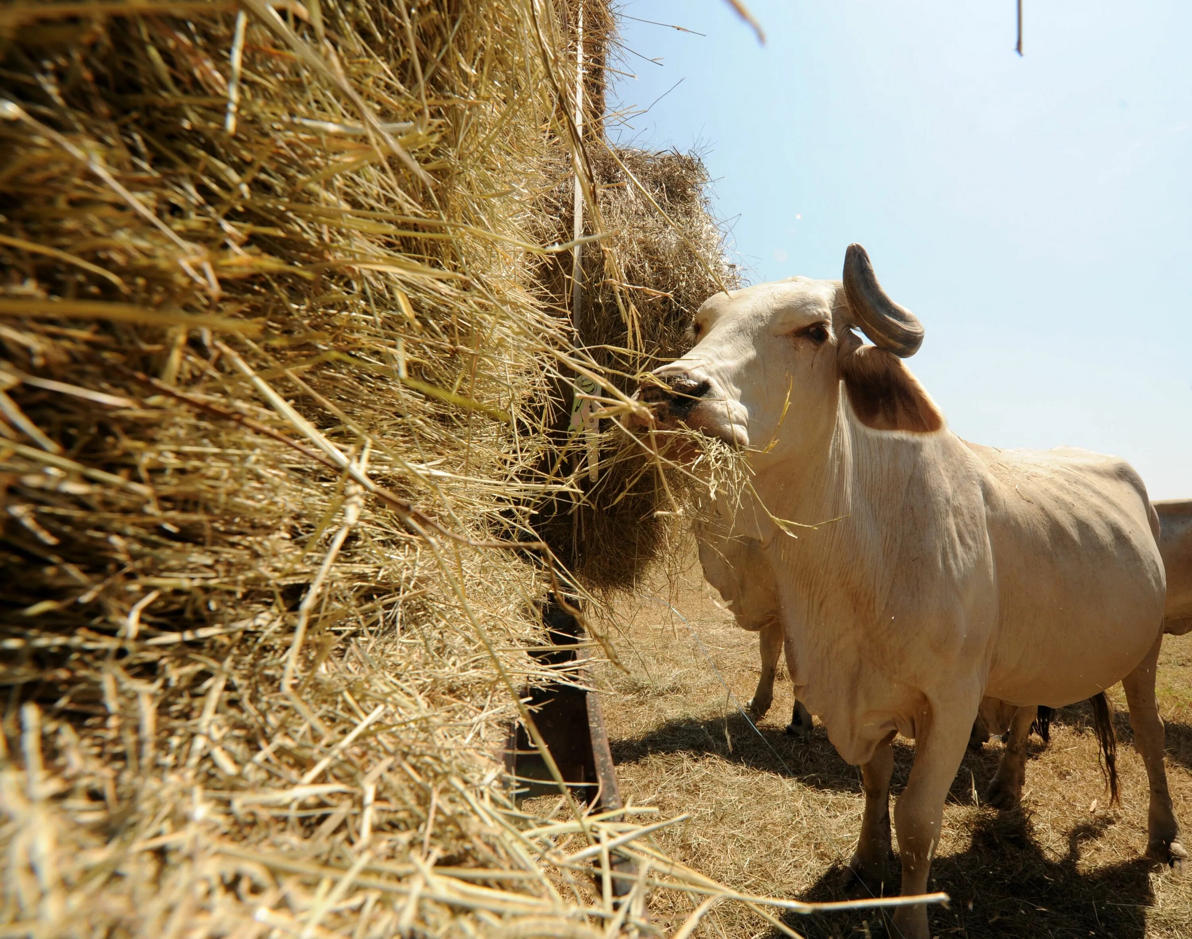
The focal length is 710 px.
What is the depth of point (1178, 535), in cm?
301.3
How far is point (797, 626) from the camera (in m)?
1.90
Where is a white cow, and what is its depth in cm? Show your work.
Pixel: (750, 606)
Endpoints: (714, 521), (798, 733)
Span in pixels = √((798 − 714)² + (733 − 521)²) = 228 px
Physical span ≈ 77.0 cm
Depth = focal length × physical span / span in pixels = 710 × 77.0 / 228 = 239.8 cm
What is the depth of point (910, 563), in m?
1.84
